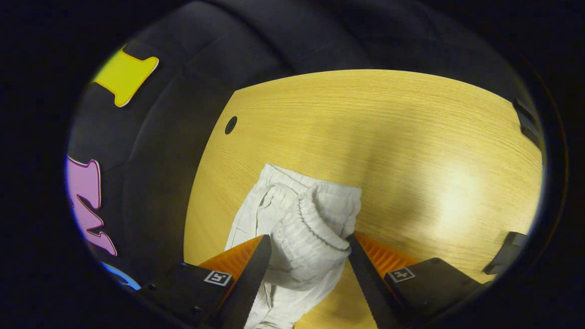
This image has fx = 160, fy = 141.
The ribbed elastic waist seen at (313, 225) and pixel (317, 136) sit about 13.4 cm from each other.
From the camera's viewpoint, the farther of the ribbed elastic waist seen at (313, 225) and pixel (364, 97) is pixel (364, 97).
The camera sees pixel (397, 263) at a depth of 6.2 cm.
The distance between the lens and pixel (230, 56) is 39.0 cm.
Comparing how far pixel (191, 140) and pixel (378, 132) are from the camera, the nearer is pixel (378, 132).
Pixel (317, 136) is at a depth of 20.3 cm.
